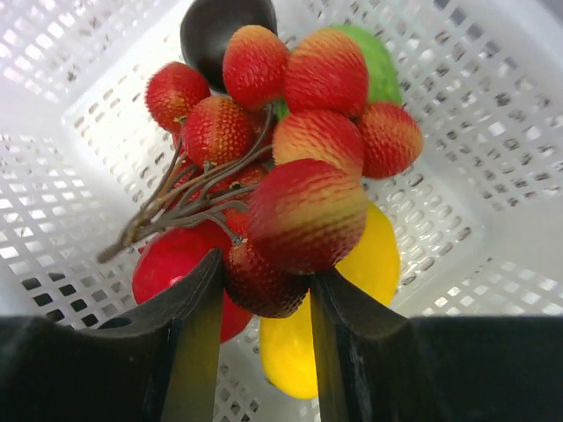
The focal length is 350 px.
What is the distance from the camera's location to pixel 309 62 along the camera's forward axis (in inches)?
5.98

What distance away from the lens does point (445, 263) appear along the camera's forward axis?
0.229 meters

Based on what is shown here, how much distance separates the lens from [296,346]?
0.180 metres

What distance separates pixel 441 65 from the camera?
0.608 ft

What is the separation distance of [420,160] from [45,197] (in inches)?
9.66

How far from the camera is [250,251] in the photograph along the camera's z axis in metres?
0.125

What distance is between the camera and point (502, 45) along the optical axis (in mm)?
149

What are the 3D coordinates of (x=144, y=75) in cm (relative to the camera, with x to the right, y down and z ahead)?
(-10.5, -10.4, 25.9)

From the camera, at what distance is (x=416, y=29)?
184 millimetres

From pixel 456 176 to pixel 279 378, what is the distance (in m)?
0.166

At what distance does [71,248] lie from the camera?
20.6cm

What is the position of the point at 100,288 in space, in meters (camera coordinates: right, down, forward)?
(-0.108, 0.045, 0.202)

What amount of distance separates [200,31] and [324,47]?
8.4cm

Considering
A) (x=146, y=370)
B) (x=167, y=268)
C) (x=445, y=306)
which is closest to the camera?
(x=146, y=370)

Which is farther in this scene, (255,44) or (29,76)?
(29,76)

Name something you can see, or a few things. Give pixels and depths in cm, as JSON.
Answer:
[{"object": "green ball", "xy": [383, 61], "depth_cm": 17.5}, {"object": "dark ball", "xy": [208, 26], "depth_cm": 19.3}, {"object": "red ball", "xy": [168, 261], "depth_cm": 17.8}]

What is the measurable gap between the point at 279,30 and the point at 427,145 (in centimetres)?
13.3

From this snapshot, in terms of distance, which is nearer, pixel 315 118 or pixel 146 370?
pixel 146 370
